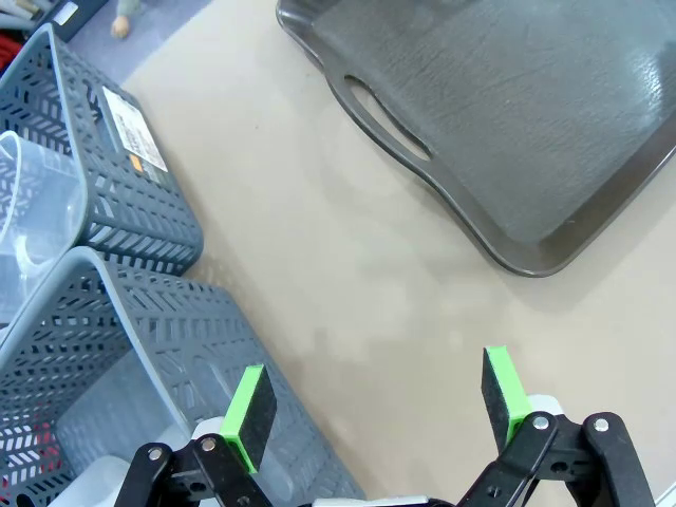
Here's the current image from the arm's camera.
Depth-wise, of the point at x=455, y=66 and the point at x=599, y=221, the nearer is the point at x=599, y=221.
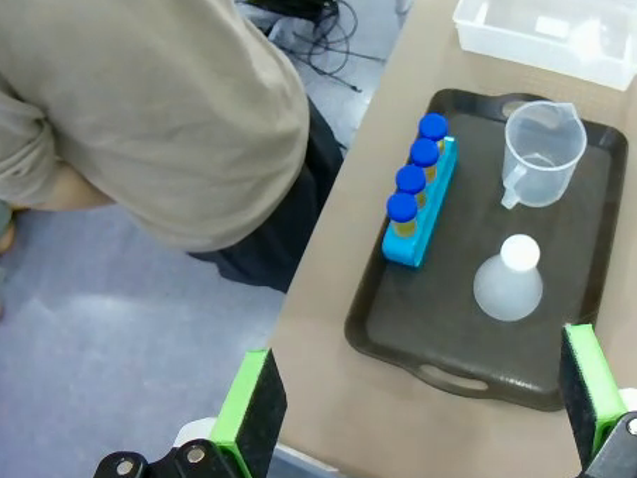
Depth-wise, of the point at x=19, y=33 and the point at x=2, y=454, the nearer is the point at x=19, y=33.
